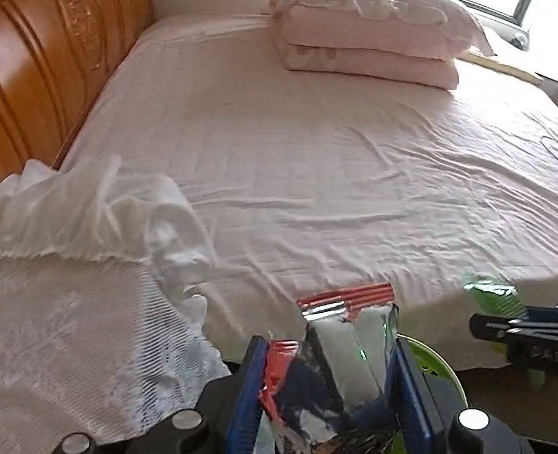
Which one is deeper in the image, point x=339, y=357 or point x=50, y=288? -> point x=50, y=288
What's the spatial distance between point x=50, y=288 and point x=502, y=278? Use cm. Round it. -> 76
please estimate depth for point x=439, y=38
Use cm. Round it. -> 106
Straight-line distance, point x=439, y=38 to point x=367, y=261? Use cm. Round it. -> 87
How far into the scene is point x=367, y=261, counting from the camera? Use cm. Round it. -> 68
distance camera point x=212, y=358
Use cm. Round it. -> 37
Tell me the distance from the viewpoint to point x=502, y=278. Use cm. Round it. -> 67
